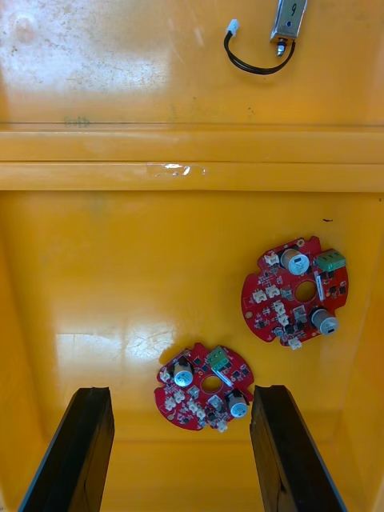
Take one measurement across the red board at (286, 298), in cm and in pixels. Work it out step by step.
Physical size ~ 7.4 cm
Opposite edges: (253, 332), (318, 267)
Size in pixels = sqrt((318 - 253)**2 + (332 - 267)**2) = 92 px
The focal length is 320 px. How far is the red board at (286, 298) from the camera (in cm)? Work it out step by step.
Distance = focal length * physical size / size in pixels = 320 * 7.4 / 92 = 25.7 cm
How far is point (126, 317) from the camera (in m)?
0.272
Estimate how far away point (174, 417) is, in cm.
29.3
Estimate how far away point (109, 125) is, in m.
0.216
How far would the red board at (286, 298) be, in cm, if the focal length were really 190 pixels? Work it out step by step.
Distance = focal length * physical size / size in pixels = 190 * 7.4 / 92 = 15.3 cm
